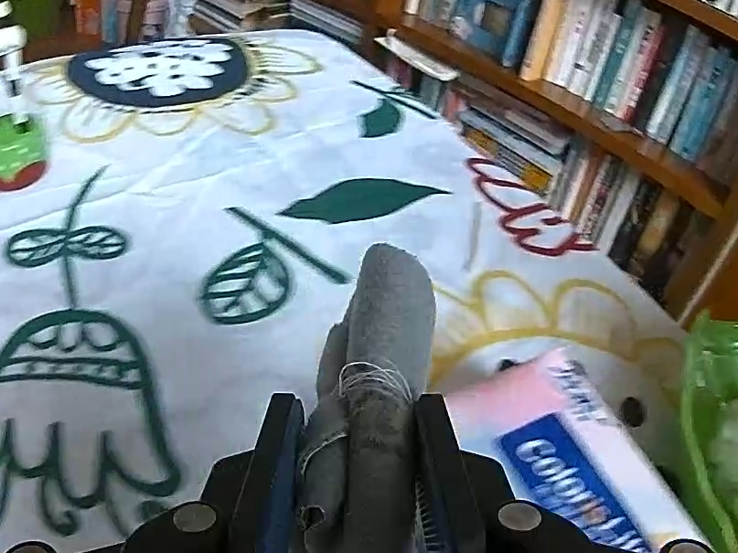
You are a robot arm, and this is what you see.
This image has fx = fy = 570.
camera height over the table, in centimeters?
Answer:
Roughly 20.4 centimeters.
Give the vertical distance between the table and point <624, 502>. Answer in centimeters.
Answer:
Roughly 5.0 centimeters.
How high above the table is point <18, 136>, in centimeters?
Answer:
Roughly 2.9 centimeters.
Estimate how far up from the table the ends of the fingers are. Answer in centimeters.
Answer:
Roughly 9.1 centimeters.
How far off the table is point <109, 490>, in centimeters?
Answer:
Roughly 0.0 centimeters.
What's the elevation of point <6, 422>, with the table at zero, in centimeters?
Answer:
Roughly 0.0 centimeters.
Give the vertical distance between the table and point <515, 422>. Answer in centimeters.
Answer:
Roughly 5.1 centimeters.
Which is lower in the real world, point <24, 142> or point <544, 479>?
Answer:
Point <24, 142>.
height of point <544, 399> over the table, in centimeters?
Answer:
Roughly 5.1 centimeters.
